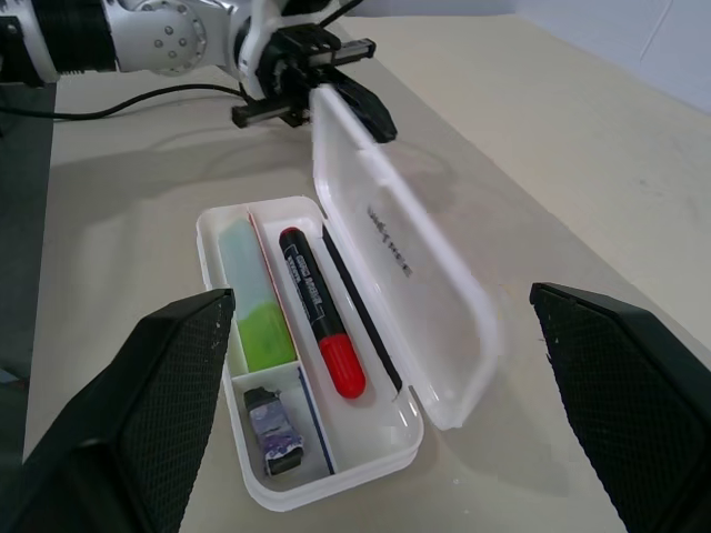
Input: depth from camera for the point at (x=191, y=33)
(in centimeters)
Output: 30.4 cm
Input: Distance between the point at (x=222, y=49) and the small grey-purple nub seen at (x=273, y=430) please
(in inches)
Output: 10.7 in
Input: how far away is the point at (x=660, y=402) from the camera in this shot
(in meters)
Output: 0.062 m
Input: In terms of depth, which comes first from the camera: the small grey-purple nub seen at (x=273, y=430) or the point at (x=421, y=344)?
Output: The small grey-purple nub seen at (x=273, y=430)
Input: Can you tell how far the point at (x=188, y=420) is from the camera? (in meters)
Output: 0.074 m
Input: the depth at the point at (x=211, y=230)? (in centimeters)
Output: 30.6 cm
